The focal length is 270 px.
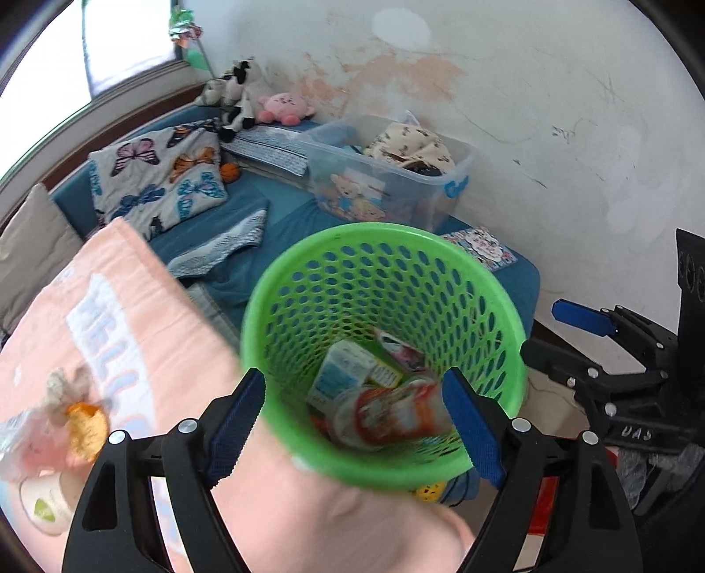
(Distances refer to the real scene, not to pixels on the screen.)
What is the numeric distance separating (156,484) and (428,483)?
21.7 centimetres

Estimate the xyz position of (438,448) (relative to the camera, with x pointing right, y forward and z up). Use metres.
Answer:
(0.082, 0.222, -0.142)

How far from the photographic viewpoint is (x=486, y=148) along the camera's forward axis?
2.008 feet

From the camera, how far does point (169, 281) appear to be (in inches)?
10.75

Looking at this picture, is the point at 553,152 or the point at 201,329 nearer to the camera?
the point at 201,329

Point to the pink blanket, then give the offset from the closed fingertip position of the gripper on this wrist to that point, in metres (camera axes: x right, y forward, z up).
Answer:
[146, 335], offset (-0.213, 0.090, -0.002)

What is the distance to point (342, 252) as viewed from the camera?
31.2cm

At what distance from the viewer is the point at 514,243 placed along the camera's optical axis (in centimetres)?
73.8

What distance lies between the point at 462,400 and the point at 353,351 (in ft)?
0.91

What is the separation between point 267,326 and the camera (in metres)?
0.24

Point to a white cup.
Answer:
(44,507)

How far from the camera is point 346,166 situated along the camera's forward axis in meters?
0.63

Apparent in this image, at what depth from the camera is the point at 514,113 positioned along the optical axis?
48.7 cm

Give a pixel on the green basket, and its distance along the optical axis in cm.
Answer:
[379, 229], 30.4 cm

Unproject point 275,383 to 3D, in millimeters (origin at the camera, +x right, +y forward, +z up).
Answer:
(-63, 210, -68)

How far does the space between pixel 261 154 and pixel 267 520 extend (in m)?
1.08

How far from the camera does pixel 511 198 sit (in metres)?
0.66

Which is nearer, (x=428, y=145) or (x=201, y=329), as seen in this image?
(x=201, y=329)

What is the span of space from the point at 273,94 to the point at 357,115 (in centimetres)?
42.7

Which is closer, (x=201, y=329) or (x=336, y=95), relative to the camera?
(x=201, y=329)
